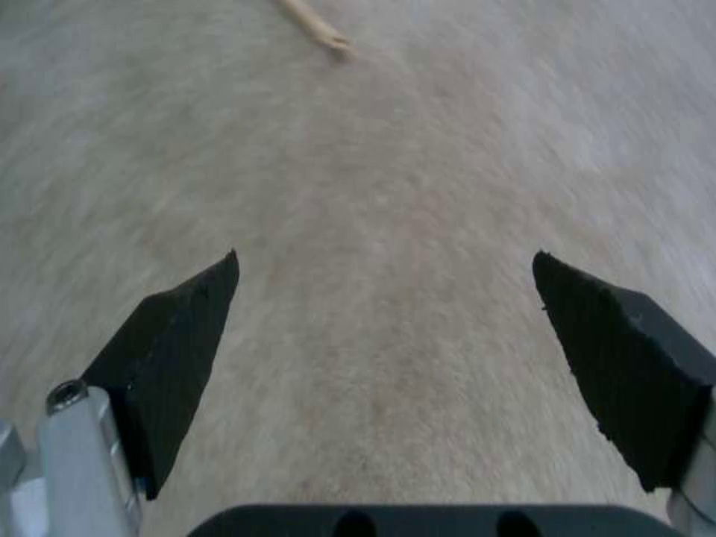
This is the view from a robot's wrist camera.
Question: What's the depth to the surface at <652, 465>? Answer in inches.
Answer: 3.1 in

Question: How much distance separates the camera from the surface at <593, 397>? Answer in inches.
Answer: 3.8 in

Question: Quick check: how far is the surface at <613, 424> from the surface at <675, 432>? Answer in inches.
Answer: 0.7 in

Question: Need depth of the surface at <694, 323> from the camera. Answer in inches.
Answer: 13.2 in

